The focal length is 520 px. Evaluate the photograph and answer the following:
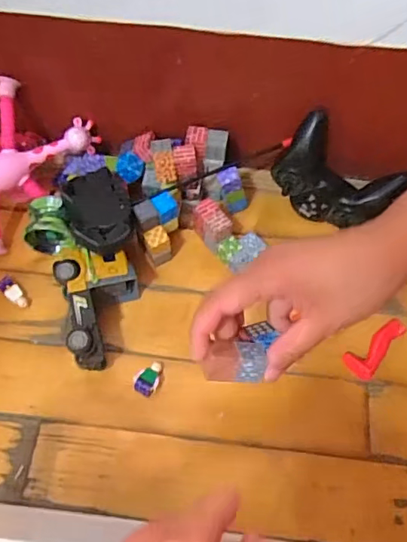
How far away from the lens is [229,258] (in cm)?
53.7

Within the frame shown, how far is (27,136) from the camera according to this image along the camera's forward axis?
0.569m

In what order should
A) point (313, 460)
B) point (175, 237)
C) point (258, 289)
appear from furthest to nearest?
point (175, 237) > point (313, 460) > point (258, 289)

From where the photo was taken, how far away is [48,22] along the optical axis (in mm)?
466

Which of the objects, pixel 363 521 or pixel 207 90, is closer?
pixel 363 521

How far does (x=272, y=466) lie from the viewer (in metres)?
0.449

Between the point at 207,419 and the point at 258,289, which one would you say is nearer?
the point at 258,289

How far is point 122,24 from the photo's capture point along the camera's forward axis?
1.509 ft

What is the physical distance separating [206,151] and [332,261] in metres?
0.255

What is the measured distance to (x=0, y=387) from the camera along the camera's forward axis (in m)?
0.474

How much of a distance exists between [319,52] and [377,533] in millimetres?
411

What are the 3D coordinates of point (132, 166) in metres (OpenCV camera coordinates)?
(-0.073, -0.106, 0.544)

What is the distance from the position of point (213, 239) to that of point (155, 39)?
18.9cm

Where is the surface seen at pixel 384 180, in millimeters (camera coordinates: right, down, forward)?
(180, -89, 534)

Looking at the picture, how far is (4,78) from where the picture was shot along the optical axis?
0.505 meters

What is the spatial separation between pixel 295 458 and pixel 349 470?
4.8 centimetres

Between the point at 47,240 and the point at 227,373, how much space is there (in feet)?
0.906

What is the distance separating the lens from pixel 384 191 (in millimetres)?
534

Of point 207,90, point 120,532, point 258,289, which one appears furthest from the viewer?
point 207,90

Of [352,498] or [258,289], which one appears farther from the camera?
[352,498]

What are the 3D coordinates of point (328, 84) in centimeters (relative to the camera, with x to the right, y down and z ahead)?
(11.4, -16.7, 49.4)

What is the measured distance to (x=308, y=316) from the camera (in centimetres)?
33.1

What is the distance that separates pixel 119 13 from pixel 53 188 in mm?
190
